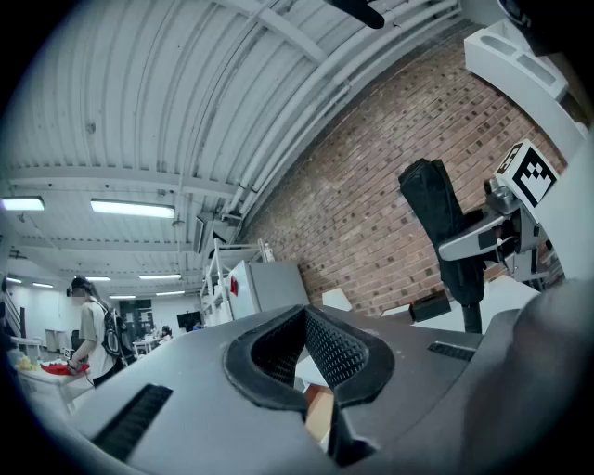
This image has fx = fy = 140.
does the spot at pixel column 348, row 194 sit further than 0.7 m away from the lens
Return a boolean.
true
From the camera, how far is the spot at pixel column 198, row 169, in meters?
approx. 1.466 m
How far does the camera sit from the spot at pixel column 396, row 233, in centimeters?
approx. 81.0 cm
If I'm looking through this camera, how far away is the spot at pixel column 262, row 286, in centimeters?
approx. 100.8 cm
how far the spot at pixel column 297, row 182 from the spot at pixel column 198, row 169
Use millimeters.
approx. 1311 mm
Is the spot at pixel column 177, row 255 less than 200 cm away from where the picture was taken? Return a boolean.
false
